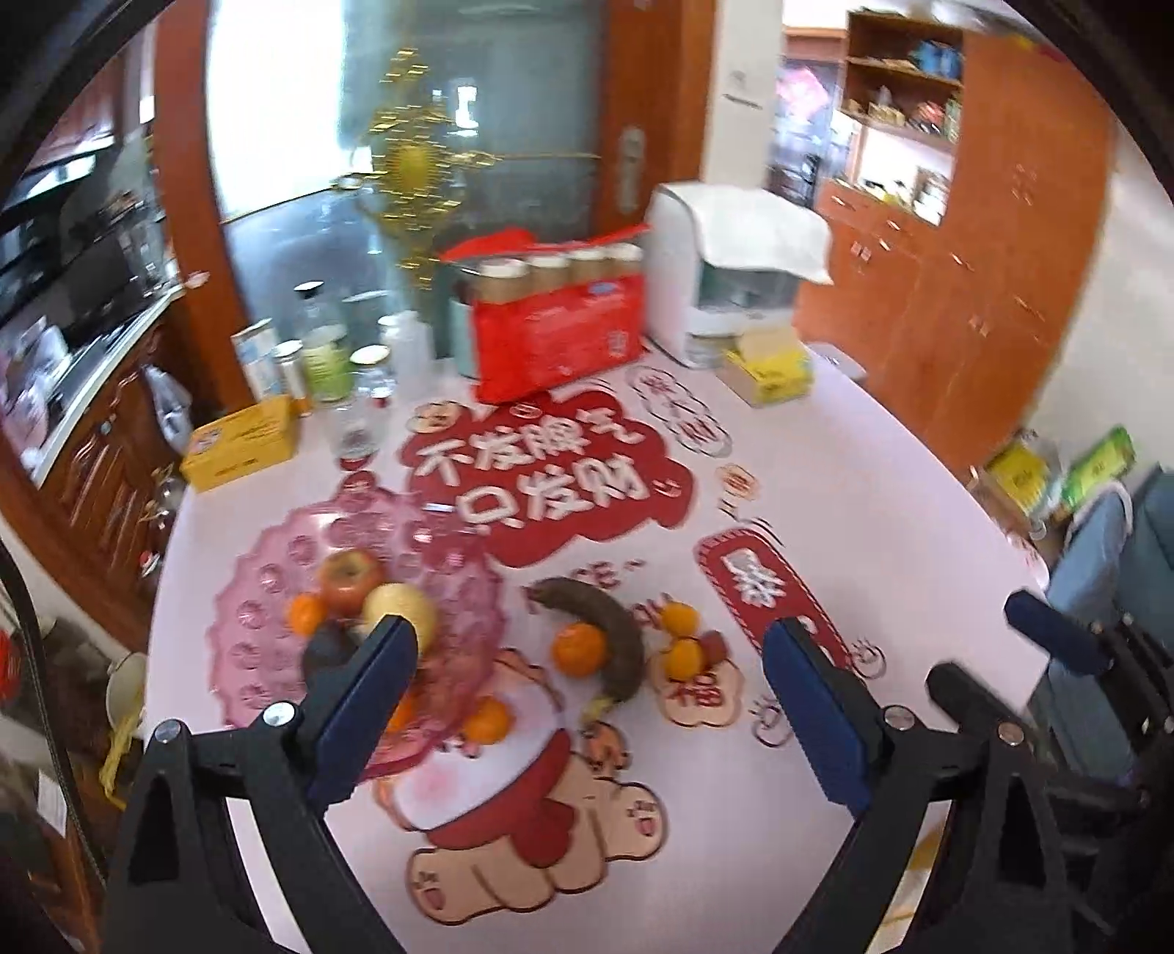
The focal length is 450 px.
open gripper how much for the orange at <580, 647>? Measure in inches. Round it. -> The width across the orange at <580, 647> works out to 2 in.
